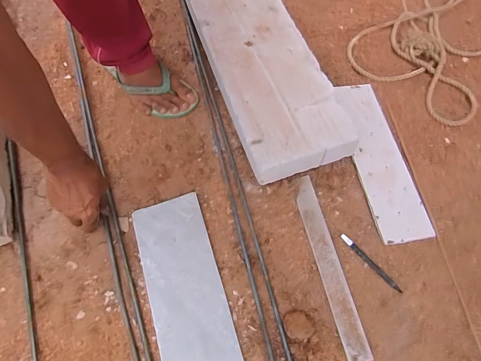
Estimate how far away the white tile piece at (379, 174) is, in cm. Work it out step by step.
Edges: (345, 86), (410, 241)
Real span across the line of sight ≈ 34.3 cm
Span in pixels = √((410 - 345)² + (241 - 86)²) = 168 px
Focal length ≈ 330 px
Depth = focal length × real span / span in pixels = 330 × 34.3 / 168 = 67.4 cm
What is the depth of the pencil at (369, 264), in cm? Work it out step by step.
Edges: (340, 234), (401, 293)
Real span across the line of sight ≈ 14.7 cm
Span in pixels = √((401 - 340)² + (293 - 234)²) = 85 px
Depth = focal length × real span / span in pixels = 330 × 14.7 / 85 = 57.1 cm
